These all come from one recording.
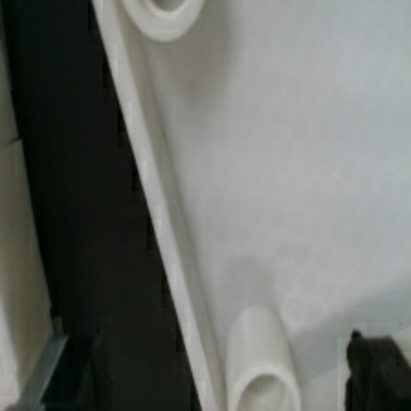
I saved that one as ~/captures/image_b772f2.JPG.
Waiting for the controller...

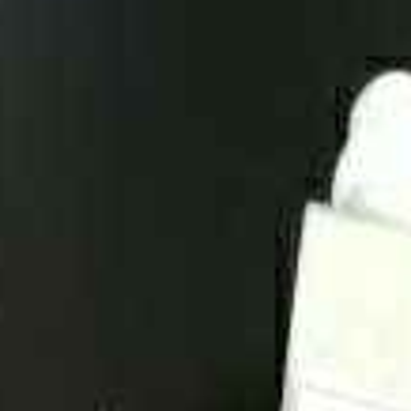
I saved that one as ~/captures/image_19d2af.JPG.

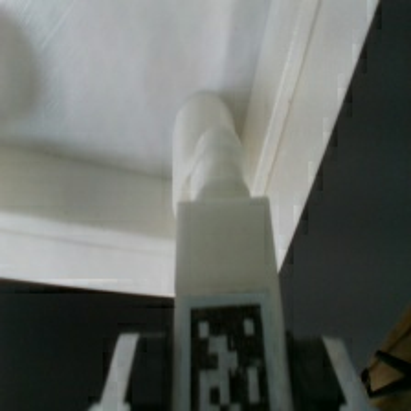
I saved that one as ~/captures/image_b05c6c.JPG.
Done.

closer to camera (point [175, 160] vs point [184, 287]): point [184, 287]
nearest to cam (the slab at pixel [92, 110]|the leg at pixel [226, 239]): the leg
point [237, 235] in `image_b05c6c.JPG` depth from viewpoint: 8 centimetres
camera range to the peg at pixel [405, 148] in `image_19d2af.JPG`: 10 centimetres
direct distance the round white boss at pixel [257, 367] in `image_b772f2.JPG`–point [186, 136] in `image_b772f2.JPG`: 6 centimetres
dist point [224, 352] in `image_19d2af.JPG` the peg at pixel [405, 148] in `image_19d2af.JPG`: 4 centimetres
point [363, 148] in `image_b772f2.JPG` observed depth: 13 centimetres
